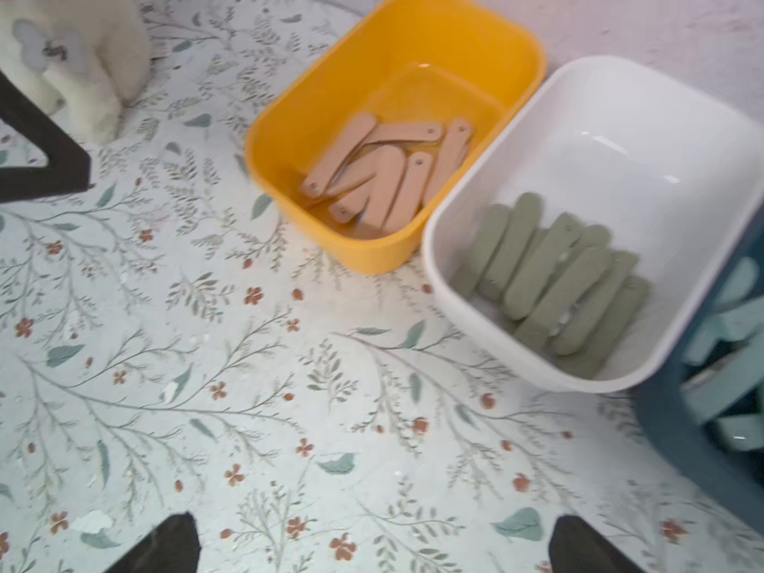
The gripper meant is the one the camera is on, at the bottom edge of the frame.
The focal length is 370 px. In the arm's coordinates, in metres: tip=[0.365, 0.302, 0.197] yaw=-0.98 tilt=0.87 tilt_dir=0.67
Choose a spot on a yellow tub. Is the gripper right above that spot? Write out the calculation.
Yellow tub: at (432, 59)
Spot straight below the gripper: (399, 511)
Gap right in the image ≈ 0.042 m
Gap up in the image ≈ 0.393 m
Image right, in the arm's axes = (cos(yaw), sin(yaw)) = (cos(-0.98), sin(-0.98)) = (0.557, -0.830)
Image up, in the arm's axes = (-sin(yaw), cos(yaw)) = (0.830, 0.557)
Move = gap right × image right + gap up × image up = 0.042 × (0.557, -0.830) + 0.393 × (0.830, 0.557) = (0.350, 0.184) m
New position = tip + move = (0.365, 0.302) + (0.350, 0.184) = (0.715, 0.486) m
Distance to move = √(0.350² + 0.184²) = 0.395 m
Lined up (within 0.02 m)? 0.395 ≥ 0.02, so no
